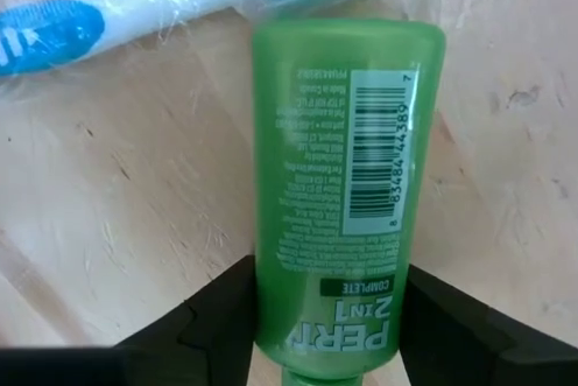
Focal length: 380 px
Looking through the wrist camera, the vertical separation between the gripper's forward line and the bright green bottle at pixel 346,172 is 1.4 inches up.
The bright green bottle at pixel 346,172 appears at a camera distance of 2.9 inches.
